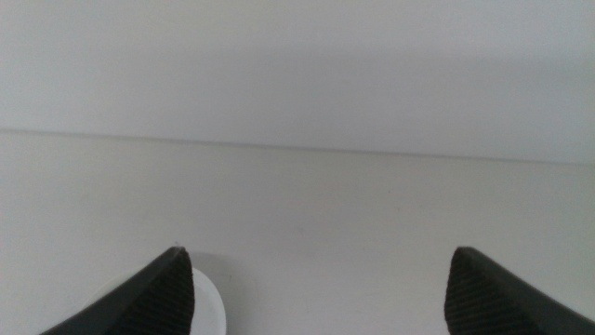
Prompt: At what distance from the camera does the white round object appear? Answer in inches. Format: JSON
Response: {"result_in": 19.1}

